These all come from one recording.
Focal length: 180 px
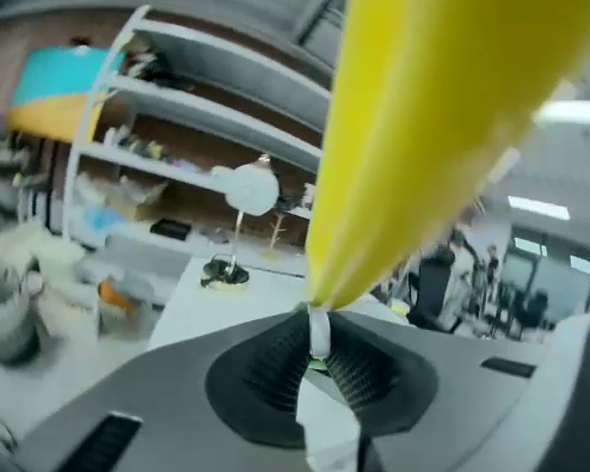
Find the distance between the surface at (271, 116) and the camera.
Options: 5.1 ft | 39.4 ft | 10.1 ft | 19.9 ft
5.1 ft
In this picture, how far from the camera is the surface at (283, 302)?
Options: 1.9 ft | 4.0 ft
1.9 ft
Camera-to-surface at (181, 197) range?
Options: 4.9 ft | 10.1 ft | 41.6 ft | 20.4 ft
4.9 ft
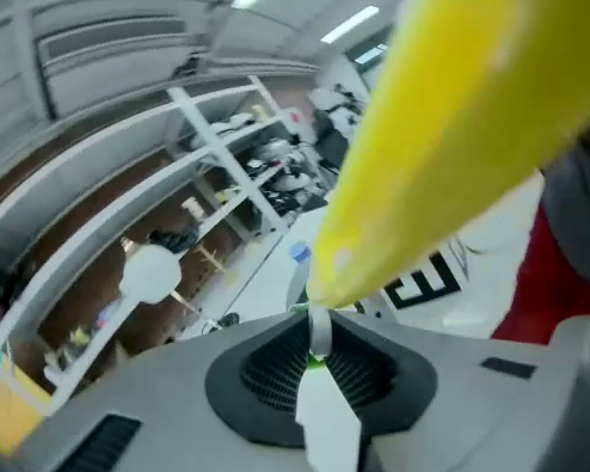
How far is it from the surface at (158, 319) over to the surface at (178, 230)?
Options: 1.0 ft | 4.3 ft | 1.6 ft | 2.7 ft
2.7 ft
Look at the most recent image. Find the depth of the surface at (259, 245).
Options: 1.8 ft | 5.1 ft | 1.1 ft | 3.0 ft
5.1 ft
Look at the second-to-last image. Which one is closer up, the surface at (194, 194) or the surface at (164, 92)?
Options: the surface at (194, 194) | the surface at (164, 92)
the surface at (164, 92)
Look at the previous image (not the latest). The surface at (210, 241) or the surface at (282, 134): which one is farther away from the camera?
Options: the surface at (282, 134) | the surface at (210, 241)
the surface at (210, 241)
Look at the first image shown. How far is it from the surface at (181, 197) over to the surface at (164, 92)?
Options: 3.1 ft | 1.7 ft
3.1 ft
